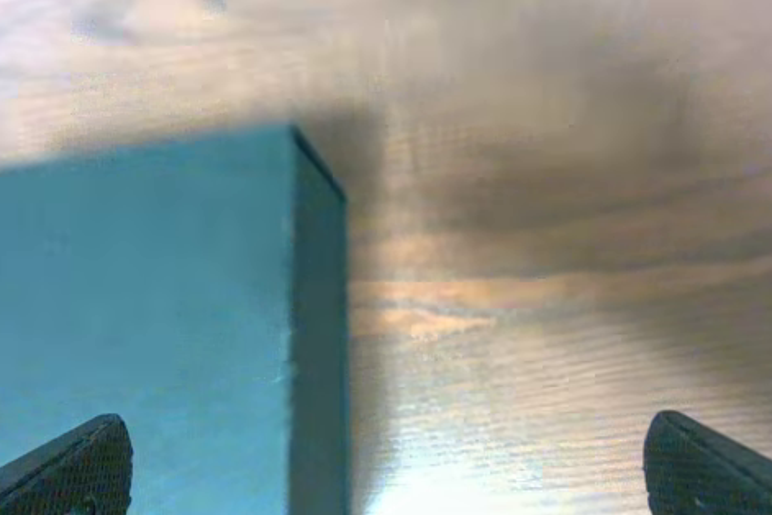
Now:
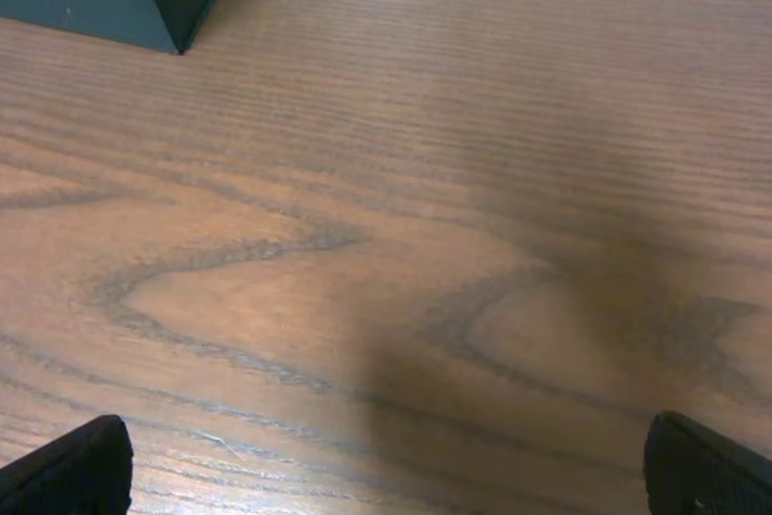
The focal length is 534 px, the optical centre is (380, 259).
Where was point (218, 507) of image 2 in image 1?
out of view
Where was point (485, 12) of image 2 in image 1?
[651, 408]
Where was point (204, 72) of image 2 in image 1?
out of view
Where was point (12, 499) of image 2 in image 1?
on the gripper
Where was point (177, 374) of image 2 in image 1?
out of view
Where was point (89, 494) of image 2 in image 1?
on the gripper
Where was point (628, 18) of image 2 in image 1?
out of view
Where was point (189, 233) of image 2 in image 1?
out of view
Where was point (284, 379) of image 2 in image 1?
out of view
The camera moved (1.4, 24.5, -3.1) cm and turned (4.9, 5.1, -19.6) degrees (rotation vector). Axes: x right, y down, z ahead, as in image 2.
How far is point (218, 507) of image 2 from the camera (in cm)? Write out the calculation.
Same point in image 1: out of view, so can't triangulate
Depth ≈ 18.7 cm
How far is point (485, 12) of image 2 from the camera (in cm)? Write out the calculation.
Same point in image 1: (651, 408)
Lens distortion: small
With the camera's turn undone = (651, 408) rotated by (-4.9, -5.1, 19.6) degrees = (530, 527)
Shift in y = 527 − 12 = 515 px
Pixels from centre = 527 − 259 = 268 px
Depth = (focal length × move down − pixels from centre × move ahead) / shift = (534 × 24.5 − 268 × (-3.1)) / 515 = (13083 − (-830.8)) / 515 = 13913.8 / 515 = 27.0 cm
